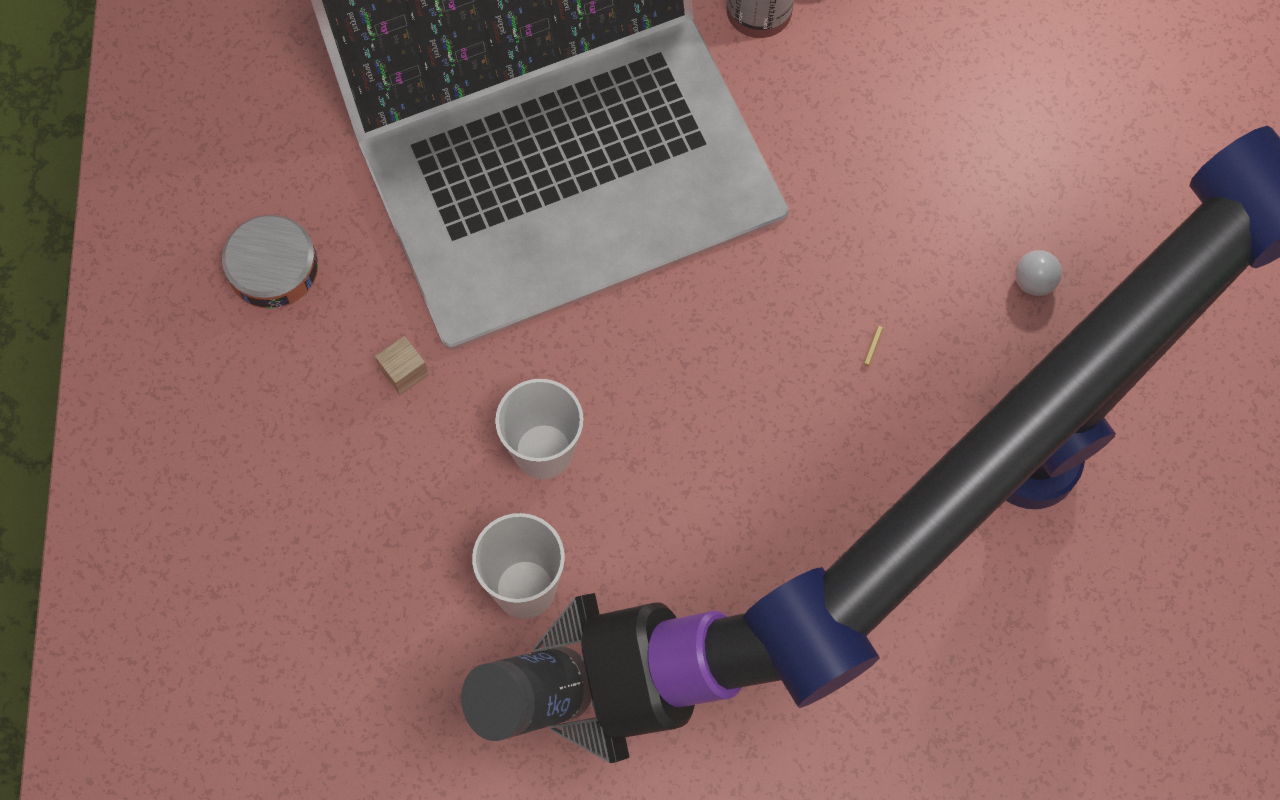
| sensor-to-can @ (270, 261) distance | 1.66 m |
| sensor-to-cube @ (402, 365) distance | 1.63 m |
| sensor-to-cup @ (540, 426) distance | 1.64 m |
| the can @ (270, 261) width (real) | 0.08 m |
